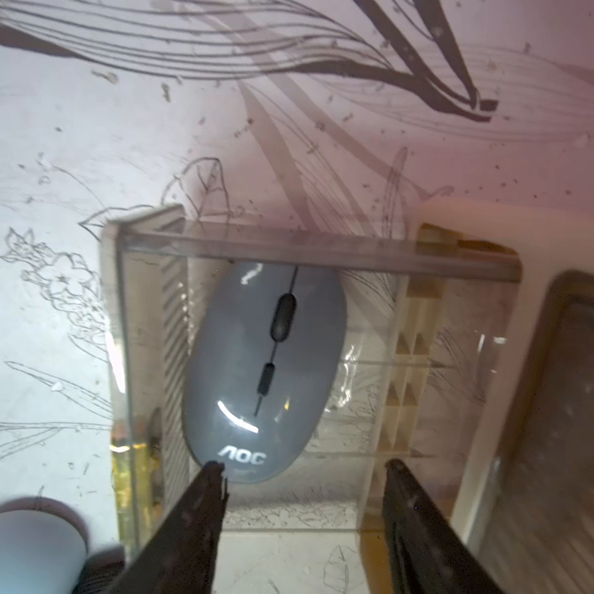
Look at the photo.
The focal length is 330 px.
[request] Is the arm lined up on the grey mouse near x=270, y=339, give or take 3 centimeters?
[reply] Yes
